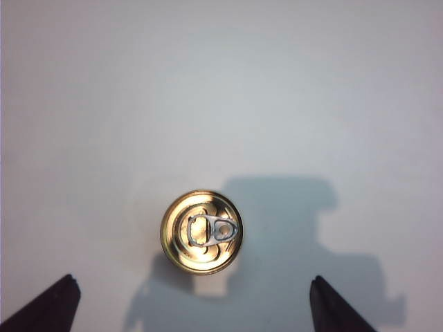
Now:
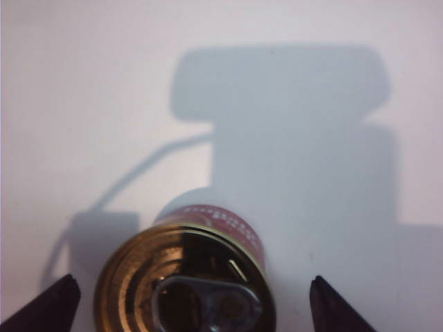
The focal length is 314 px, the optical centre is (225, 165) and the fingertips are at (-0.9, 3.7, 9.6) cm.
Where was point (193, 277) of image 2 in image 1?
[208, 215]
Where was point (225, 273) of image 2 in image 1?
[223, 214]
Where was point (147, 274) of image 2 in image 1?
[187, 213]
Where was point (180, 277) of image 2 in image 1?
[202, 215]
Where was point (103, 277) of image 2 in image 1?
[165, 214]
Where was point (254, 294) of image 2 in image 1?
[235, 223]
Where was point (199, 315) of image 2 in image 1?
[209, 233]
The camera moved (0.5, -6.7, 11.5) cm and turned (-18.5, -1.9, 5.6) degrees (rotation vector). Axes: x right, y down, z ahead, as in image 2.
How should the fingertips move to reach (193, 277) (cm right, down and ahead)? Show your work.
Same point in image 1: (208, 215)
Lens distortion: small
Without the rotation = (208, 215) rotated by (18.5, 1.9, -5.6) degrees = (218, 114)
Parallax in y = 114 − 277 = -163 px
Pixels from centre = 114 − 165 = -51 px
Depth = (focal length × move down − pixels from centre × move ahead) ÷ parallax = (314 × (-6.7) − (-51) × 11.5) ÷ (-163) = (-2103.8 − (-586.5)) ÷ (-163) = -1517.3 ÷ (-163) = 9.3 cm
Right of the camera = (x − centre x) × depth ÷ focal length = (193 − 225) × 9.3 ÷ 314 = -0.9 cm
Down from the camera = (y − centre y) × depth ÷ focal length = (277 − 165) × 9.3 ÷ 314 = 3.3 cm
From the fingertips = (right, down, depth) − fingertips = (-0.9, 3.3, 9.3) − (-0.9, 3.7, 9.6) = (0.0, -0.4, -0.3) cm
Between the fingers? yes
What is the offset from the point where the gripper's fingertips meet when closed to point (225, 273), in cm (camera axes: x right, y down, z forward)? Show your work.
Same point in image 1: (223, 214)
Lens distortion: small
Without the rotation = (223, 214) rotated by (18.5, 1.9, -5.6) degrees = (233, 111)
Parallax in y = 111 − 273 = -162 px
Pixels from centre = 111 − 165 = -54 px
Depth = (focal length × move down − pixels from centre × move ahead) ÷ parallax = (314 × (-6.7) − (-54) × 11.5) ÷ (-162) = (-2103.8 − (-621)) ÷ (-162) = -1482.8 ÷ (-162) = 9.2 cm
Right of the camera = (x − centre x) × depth ÷ focal length = (225 − 225) × 9.2 ÷ 314 = 0.0 cm
Down from the camera = (y − centre y) × depth ÷ focal length = (273 − 165) × 9.2 ÷ 314 = 3.2 cm
From the fingertips = (right, down, depth) − fingertips = (0.0, 3.2, 9.2) − (-0.9, 3.7, 9.6) = (0.9, -0.5, -0.4) cm
Between the fingers? yes
